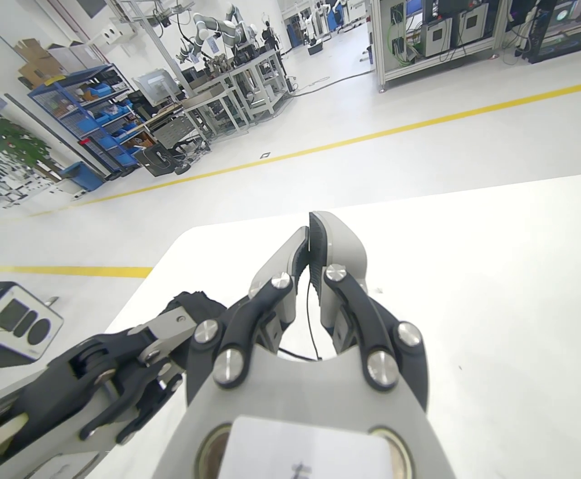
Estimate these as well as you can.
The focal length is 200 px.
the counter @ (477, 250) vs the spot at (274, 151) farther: the spot at (274, 151)
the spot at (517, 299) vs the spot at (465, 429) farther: the spot at (517, 299)
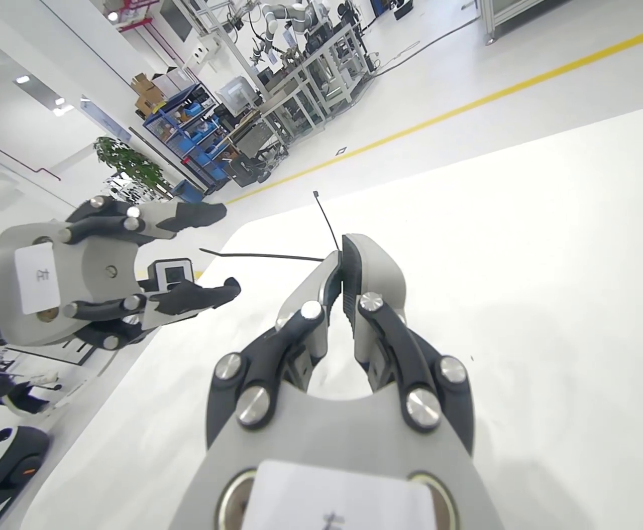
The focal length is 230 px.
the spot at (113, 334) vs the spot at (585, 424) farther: the spot at (113, 334)
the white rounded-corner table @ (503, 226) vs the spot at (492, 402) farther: the white rounded-corner table @ (503, 226)
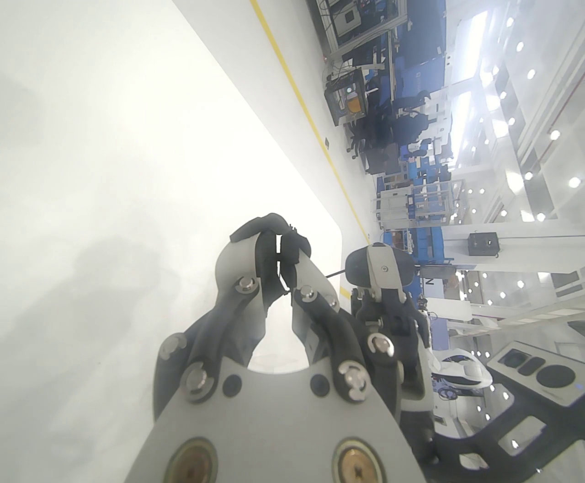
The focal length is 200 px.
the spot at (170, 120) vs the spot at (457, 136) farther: the spot at (457, 136)
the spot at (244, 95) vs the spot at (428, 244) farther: the spot at (428, 244)
